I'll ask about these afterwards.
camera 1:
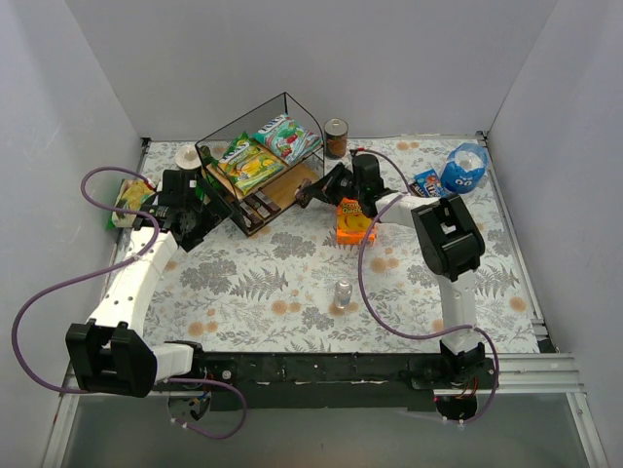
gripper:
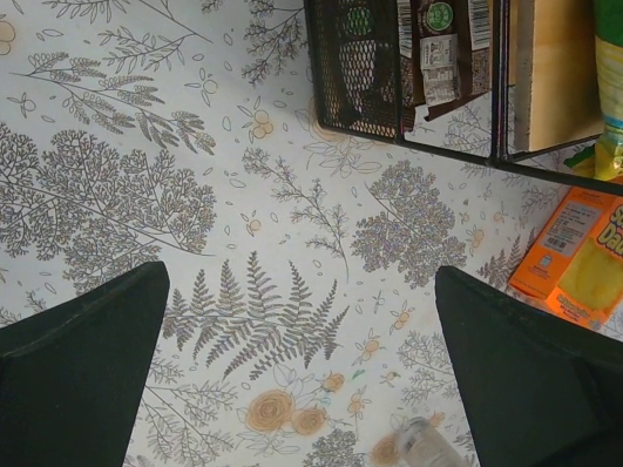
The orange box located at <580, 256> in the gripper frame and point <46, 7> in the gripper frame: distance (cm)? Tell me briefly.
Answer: 43.1 cm or so.
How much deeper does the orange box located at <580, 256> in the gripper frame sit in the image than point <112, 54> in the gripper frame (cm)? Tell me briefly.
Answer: By about 15.8 cm.
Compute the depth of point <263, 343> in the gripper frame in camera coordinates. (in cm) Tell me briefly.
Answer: It's roughly 34.7 cm from the lens.
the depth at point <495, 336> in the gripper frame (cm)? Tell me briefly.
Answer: It's about 10.4 cm away.
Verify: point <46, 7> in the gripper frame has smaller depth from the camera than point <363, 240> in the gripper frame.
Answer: yes
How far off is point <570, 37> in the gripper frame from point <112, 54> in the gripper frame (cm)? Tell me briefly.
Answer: They're about 21.9 cm apart.
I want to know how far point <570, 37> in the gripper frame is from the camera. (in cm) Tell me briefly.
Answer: That's 15.2 cm.
